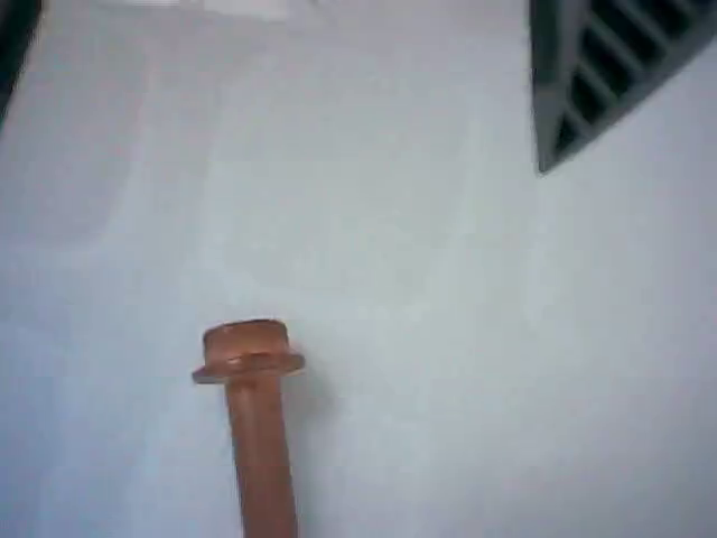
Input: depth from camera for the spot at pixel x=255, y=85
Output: I'd estimate 209 mm.
